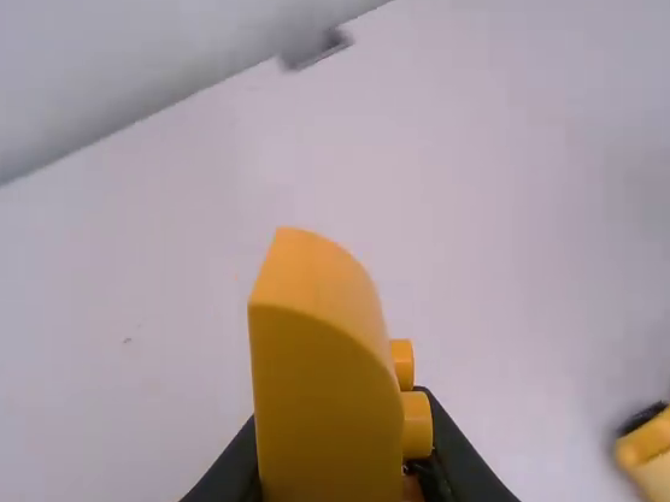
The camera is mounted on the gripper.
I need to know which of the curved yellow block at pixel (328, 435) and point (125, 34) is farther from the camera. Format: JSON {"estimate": "point (125, 34)"}
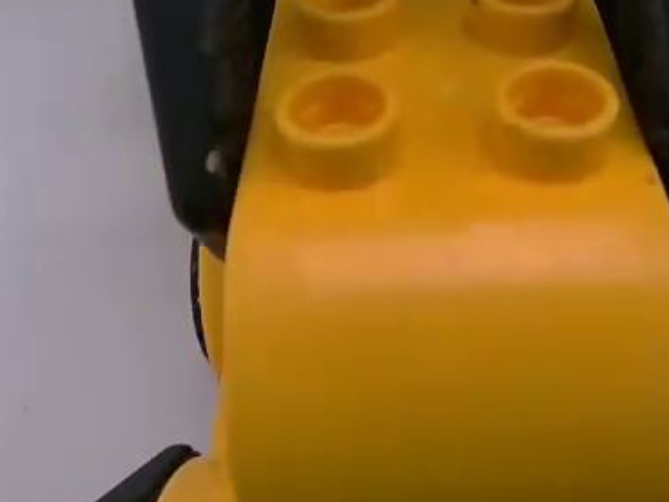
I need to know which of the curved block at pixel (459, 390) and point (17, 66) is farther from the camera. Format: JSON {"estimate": "point (17, 66)"}
